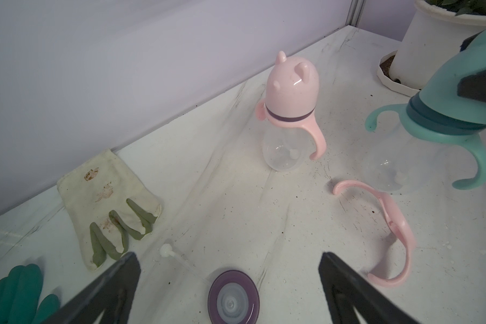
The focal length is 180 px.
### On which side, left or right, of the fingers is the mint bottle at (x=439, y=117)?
right

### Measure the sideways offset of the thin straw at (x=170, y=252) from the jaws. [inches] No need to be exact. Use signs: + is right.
-4

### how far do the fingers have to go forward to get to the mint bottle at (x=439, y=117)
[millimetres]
122

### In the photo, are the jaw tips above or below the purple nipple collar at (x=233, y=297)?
above

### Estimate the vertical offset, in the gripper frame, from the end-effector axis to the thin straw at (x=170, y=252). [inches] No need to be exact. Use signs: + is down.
6

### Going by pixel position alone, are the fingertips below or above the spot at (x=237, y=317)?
above

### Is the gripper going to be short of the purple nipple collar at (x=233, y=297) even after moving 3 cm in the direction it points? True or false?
true

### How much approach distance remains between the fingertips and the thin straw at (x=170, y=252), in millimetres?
132

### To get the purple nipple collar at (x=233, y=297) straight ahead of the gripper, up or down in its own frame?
down

